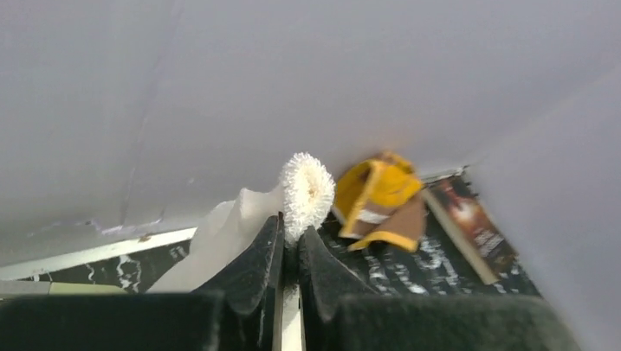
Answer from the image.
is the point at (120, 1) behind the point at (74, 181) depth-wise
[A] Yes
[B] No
[B] No
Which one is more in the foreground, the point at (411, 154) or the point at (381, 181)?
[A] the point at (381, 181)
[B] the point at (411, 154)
[A] the point at (381, 181)
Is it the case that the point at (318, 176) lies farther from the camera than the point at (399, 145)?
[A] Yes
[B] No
[B] No
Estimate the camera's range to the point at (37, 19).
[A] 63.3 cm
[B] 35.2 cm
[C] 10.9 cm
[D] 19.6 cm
[D] 19.6 cm
